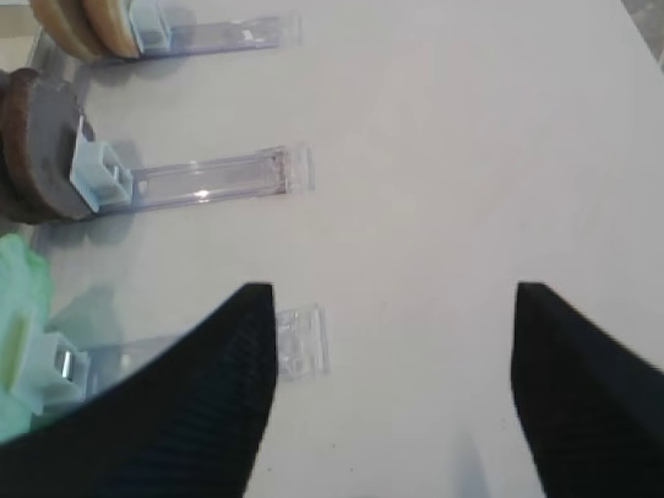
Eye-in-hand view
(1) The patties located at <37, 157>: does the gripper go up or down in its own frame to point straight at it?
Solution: down
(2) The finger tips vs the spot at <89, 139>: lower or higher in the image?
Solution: lower
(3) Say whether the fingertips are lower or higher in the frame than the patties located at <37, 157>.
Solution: lower
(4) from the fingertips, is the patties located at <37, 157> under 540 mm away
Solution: yep
